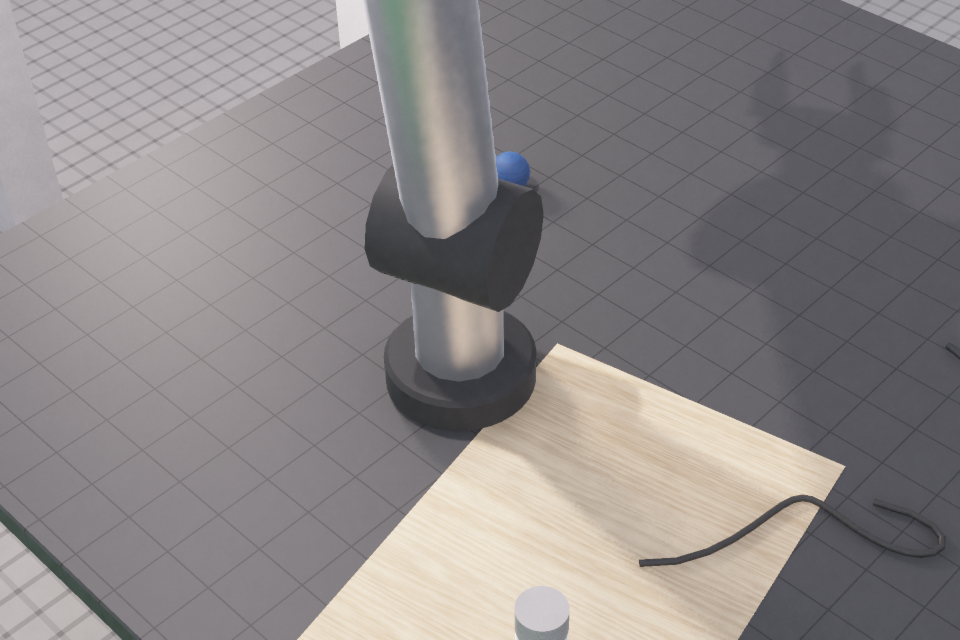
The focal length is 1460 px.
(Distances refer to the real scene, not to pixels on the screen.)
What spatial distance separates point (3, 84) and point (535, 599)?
75.46 inches

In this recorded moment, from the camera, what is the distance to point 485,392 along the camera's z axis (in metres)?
1.189

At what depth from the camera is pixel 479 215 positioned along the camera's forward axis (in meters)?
1.084

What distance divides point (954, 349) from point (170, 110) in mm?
2031

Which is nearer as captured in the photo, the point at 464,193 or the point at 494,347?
the point at 464,193

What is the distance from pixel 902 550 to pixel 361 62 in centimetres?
82.2

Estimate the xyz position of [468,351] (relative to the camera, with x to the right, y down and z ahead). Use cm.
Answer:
(-0.9, 2.5, 117.8)

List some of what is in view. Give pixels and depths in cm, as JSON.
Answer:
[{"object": "ball", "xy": [513, 168], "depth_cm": 141.1}]

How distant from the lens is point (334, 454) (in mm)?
1190

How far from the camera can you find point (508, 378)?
120.0cm

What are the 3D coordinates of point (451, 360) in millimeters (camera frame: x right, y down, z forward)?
(-23, 33, 1184)

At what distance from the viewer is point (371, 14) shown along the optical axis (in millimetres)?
950

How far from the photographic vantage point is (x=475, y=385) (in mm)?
1195

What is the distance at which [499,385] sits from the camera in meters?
1.194

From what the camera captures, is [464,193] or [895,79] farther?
[895,79]

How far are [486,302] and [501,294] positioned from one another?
2.1cm

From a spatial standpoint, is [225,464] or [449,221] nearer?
[449,221]

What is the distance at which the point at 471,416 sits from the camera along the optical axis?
3.903 feet
